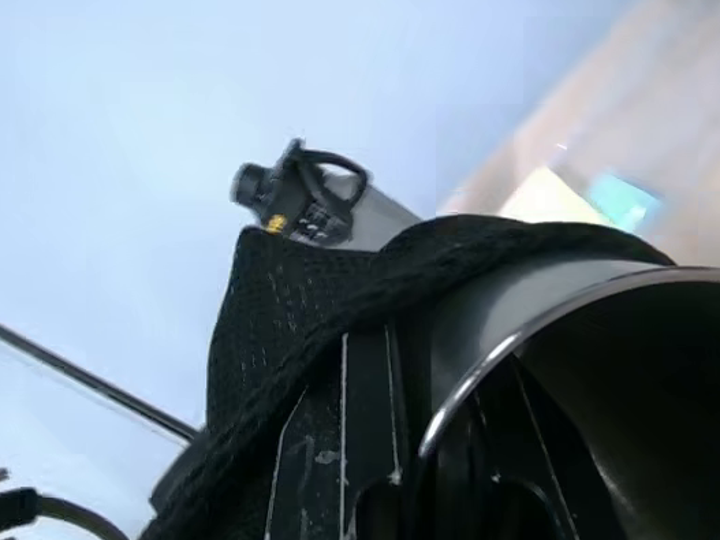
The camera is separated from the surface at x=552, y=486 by 6.1 centimetres.
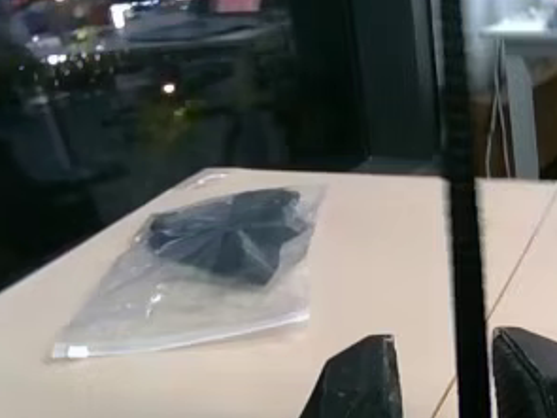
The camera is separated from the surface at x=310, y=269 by 58.0 centimetres.
